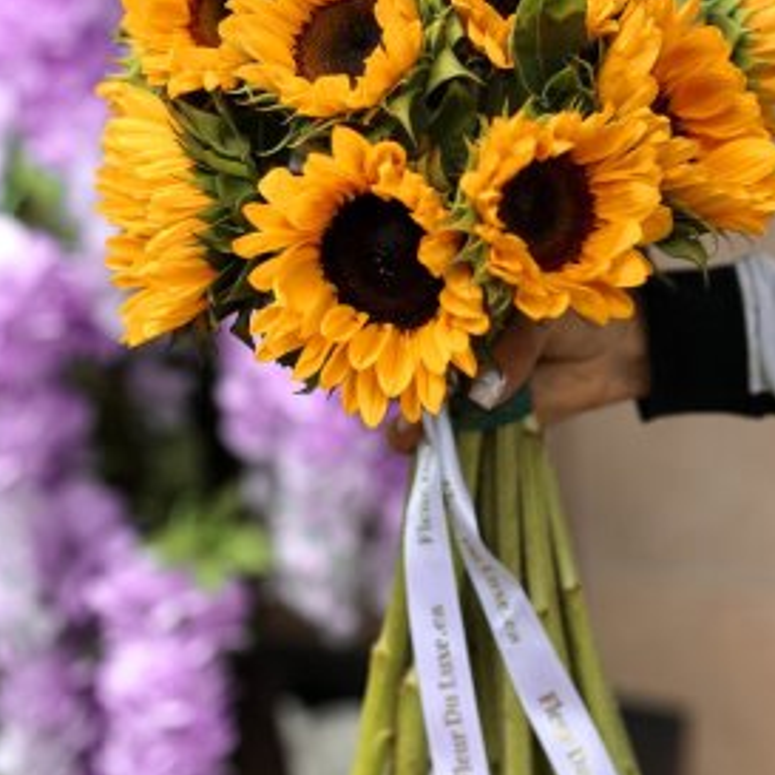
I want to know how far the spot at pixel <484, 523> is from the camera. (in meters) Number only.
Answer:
1.62
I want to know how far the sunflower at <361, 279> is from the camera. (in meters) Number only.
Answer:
1.46
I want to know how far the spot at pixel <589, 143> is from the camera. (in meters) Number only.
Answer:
1.43
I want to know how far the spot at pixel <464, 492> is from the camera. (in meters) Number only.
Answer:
1.57
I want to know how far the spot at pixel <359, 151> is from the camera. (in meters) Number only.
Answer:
1.42
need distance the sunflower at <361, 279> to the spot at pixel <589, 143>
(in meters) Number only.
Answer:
0.14
